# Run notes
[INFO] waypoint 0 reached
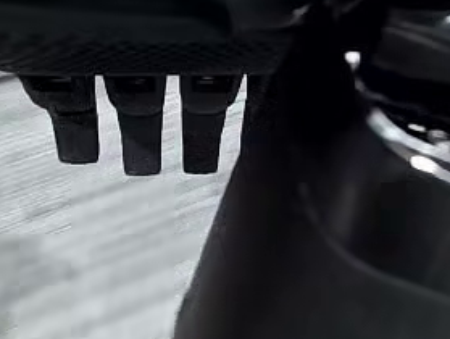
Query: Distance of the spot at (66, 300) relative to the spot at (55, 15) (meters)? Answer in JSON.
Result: {"result_m": 0.605}
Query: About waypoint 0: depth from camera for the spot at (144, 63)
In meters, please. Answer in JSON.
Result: {"result_m": 0.082}
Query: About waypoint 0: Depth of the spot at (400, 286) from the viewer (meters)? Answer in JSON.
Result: {"result_m": 0.067}
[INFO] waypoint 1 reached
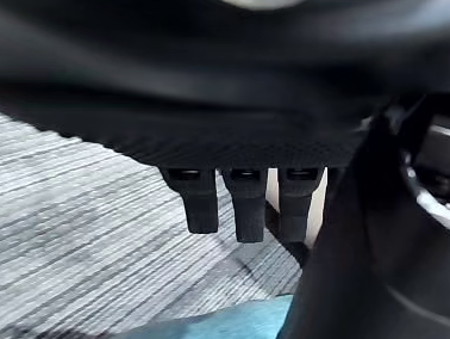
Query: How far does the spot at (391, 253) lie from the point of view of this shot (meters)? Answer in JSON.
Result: {"result_m": 0.056}
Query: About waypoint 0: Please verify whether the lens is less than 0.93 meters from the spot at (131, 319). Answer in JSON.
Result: {"result": true}
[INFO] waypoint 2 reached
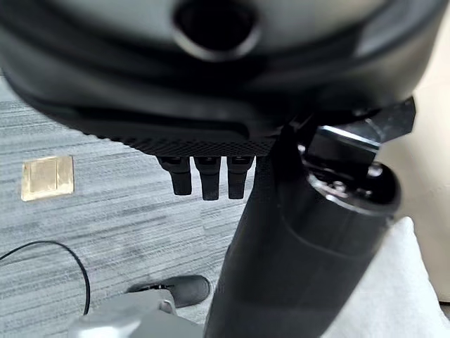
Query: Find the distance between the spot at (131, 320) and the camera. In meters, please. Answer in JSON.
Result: {"result_m": 0.224}
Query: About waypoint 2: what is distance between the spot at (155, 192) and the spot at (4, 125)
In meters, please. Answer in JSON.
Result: {"result_m": 0.487}
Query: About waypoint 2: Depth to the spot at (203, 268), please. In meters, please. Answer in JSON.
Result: {"result_m": 0.593}
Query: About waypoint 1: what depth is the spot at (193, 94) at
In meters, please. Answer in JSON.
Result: {"result_m": 0.062}
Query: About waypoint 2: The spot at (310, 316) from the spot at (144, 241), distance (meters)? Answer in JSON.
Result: {"result_m": 0.593}
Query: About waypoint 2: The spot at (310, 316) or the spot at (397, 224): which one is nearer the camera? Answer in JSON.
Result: {"result": "spot at (310, 316)"}
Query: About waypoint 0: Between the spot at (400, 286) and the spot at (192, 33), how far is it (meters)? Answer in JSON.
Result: {"result_m": 0.044}
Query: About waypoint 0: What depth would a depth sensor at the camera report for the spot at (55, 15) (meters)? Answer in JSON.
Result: {"result_m": 0.063}
